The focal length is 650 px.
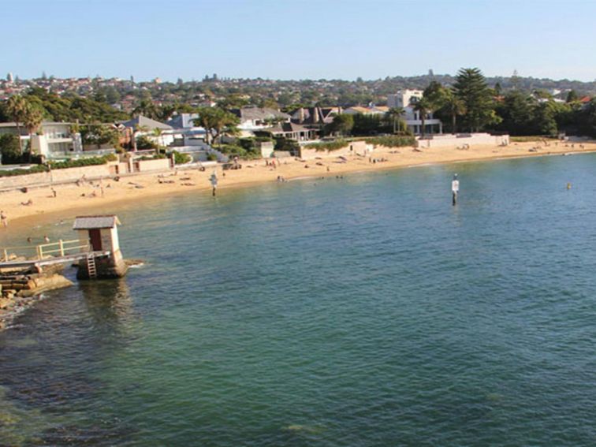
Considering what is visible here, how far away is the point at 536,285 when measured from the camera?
3528 centimetres

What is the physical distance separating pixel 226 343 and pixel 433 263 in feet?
57.4

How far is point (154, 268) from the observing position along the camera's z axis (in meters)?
42.3

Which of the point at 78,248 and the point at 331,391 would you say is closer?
the point at 331,391

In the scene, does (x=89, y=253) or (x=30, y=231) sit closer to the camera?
(x=89, y=253)

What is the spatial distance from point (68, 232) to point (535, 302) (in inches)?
1539

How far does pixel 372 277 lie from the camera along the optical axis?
125 feet

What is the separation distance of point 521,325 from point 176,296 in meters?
18.0

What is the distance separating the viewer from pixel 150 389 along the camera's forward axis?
23.8 metres

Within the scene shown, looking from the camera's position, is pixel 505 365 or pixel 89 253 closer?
pixel 505 365

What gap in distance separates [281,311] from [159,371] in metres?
8.62

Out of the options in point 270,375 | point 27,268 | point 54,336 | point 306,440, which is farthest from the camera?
point 27,268

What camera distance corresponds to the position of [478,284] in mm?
36188

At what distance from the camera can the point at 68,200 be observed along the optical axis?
73.1m

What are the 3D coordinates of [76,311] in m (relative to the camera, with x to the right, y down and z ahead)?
(-11.63, 4.60, 34.06)

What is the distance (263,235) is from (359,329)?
80.1 feet

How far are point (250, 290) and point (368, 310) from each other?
25.0 feet

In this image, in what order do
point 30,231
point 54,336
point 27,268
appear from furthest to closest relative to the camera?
point 30,231, point 27,268, point 54,336

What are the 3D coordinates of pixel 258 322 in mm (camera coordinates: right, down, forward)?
(-1900, 4704, 30922)

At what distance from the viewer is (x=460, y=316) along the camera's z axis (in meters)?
30.6

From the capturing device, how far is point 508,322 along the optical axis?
29.6 metres

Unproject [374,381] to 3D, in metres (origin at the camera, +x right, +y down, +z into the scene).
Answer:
(2.79, 5.81, 23.75)

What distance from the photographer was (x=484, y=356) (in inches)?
1011
